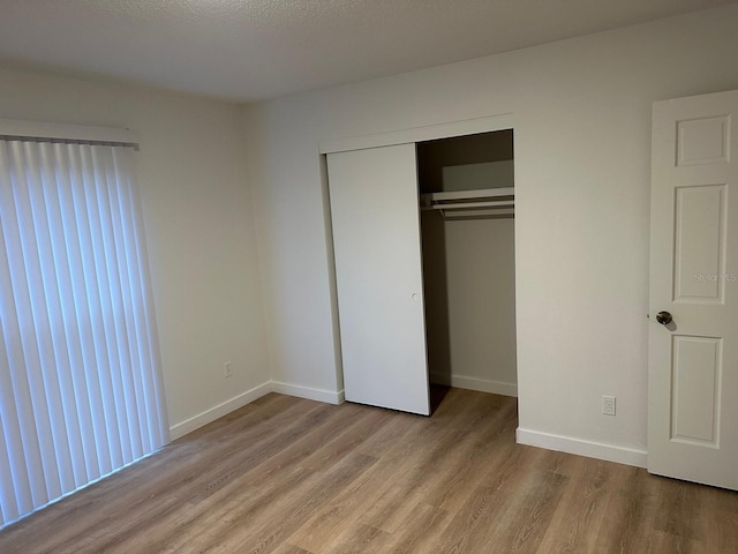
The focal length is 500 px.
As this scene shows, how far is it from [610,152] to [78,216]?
10.1ft

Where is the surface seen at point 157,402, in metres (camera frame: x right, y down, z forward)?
(-1.47, 0.87, 3.51)

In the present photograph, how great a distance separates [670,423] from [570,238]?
3.69ft

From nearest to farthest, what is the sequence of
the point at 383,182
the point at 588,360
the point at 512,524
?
the point at 512,524
the point at 588,360
the point at 383,182

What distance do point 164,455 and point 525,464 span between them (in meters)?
2.37

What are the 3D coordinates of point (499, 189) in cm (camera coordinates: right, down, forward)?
(93, -62, 360)

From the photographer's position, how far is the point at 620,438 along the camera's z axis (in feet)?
9.67

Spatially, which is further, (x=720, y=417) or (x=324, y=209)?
(x=324, y=209)

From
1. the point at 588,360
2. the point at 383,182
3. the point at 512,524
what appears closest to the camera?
the point at 512,524

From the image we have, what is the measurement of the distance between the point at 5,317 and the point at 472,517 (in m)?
2.66

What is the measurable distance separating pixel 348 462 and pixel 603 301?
1824 millimetres

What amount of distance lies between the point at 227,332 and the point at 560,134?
284cm

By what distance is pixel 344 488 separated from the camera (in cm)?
290

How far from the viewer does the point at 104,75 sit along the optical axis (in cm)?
301

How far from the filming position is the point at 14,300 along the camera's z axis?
107 inches

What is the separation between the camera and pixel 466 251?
13.4 feet

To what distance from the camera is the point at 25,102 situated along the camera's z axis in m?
2.82

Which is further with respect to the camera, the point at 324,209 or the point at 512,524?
the point at 324,209

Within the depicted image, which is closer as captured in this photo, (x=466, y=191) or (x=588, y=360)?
(x=588, y=360)

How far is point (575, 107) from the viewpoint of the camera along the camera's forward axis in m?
2.84

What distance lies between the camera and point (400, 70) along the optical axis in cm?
331

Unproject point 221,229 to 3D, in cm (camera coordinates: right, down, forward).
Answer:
(-117, -38, 400)

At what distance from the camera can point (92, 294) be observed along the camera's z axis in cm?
309
